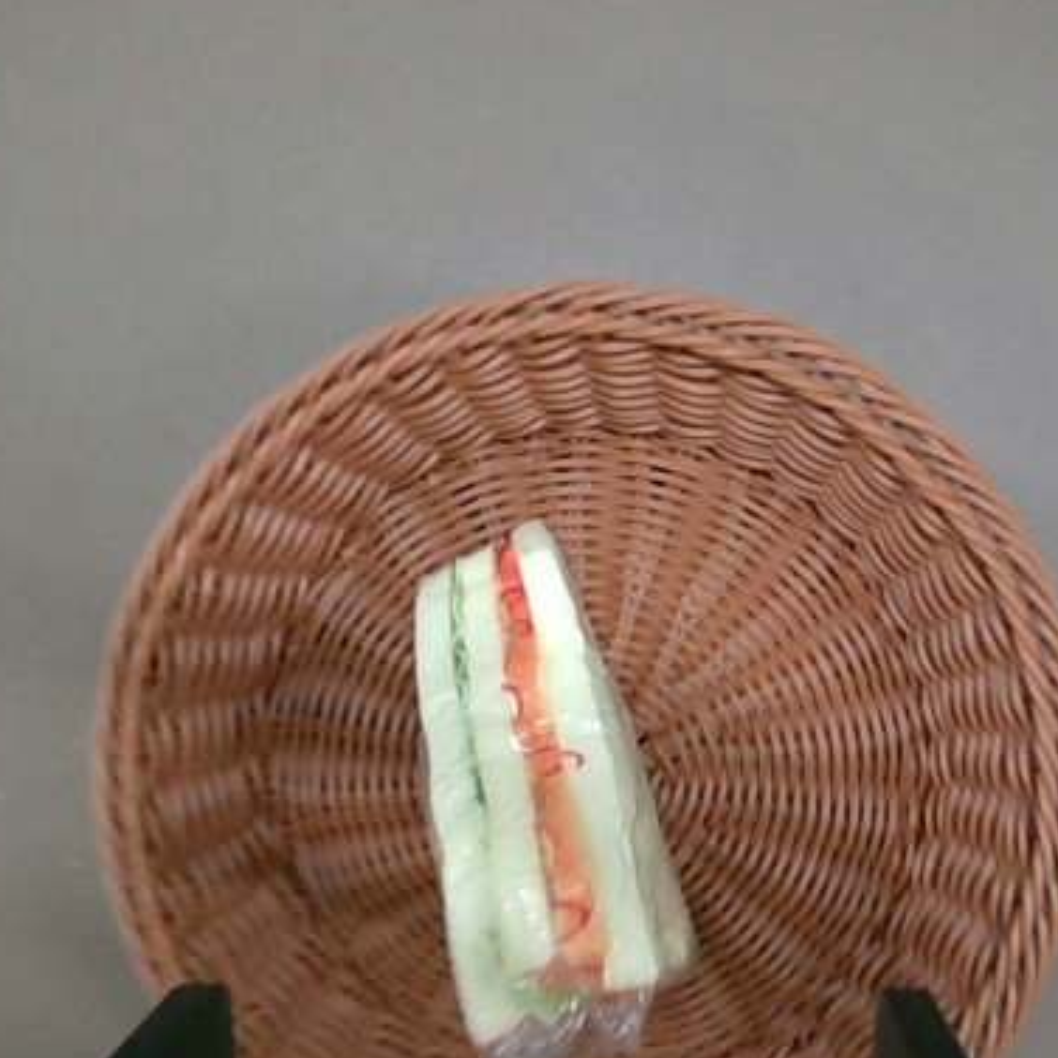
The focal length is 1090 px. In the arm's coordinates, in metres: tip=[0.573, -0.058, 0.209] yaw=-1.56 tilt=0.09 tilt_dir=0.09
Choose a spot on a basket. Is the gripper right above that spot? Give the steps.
Basket: pixel (820, 600)
Spot straight below the gripper: (594, 835)
Gap right in the picture ≈ 0.070 m
Gap up in the picture ≈ 0.054 m
Picture right, in the arm's axes = (cos(yaw), sin(yaw)) = (cos(-1.56), sin(-1.56)) = (0.011, -1.000)
Picture up, in the arm's axes = (-sin(yaw), cos(yaw)) = (1.000, 0.011)
Move = gap right · picture right + gap up · picture up = 0.070 · (0.011, -1.000) + 0.054 · (1.000, 0.011) = (0.055, -0.069) m
Target = tip + move = (0.573, -0.058) + (0.055, -0.069) = (0.628, -0.127) m
Length of the move = √(0.055² + (-0.069)²) = 0.088 m
Lined up (within 0.02 m)? 0.088 ≥ 0.02, so no
